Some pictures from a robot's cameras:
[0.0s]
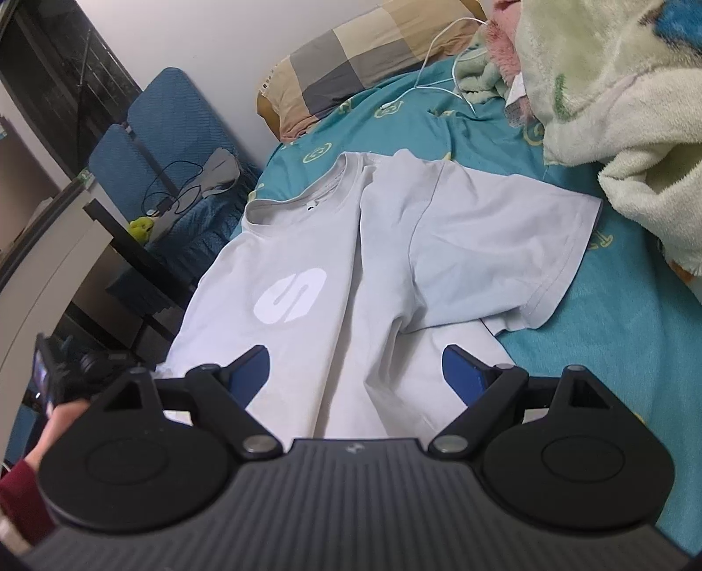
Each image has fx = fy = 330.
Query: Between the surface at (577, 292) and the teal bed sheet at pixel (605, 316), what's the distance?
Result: 31mm
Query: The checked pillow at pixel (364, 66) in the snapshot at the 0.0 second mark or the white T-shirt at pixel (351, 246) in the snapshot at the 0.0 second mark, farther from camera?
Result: the checked pillow
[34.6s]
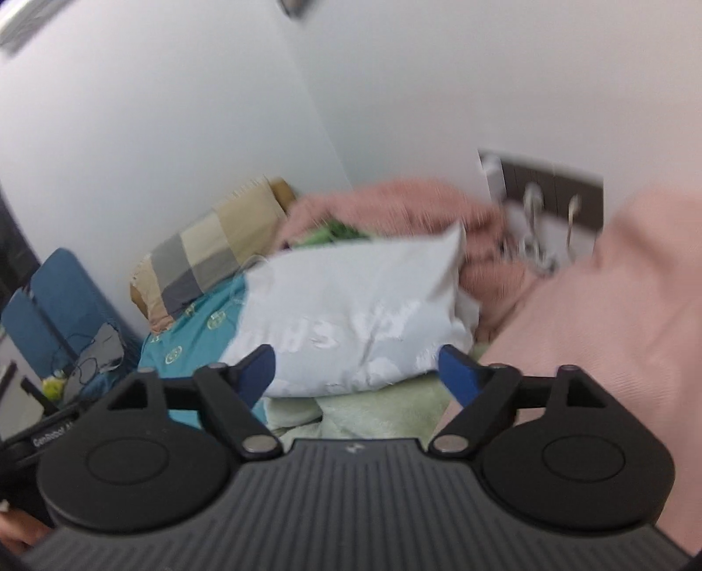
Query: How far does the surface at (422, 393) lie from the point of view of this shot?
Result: 238mm
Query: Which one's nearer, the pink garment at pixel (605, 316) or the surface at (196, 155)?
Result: the pink garment at pixel (605, 316)
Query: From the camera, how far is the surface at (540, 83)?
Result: 347mm
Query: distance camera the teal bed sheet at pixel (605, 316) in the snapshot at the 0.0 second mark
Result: 175mm
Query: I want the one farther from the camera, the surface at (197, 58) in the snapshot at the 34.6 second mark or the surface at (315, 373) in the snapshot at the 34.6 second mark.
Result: the surface at (197, 58) in the snapshot at the 34.6 second mark
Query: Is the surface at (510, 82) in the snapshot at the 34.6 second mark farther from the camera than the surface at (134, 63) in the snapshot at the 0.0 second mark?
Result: no
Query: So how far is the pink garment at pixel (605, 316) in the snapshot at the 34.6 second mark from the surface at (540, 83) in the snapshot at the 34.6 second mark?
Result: 363mm
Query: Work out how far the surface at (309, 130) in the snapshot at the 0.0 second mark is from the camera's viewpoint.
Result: 792mm
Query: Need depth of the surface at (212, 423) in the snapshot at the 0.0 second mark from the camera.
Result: 64mm
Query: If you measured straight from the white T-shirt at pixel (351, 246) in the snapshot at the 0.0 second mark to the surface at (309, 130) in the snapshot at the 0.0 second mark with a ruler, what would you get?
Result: 595mm
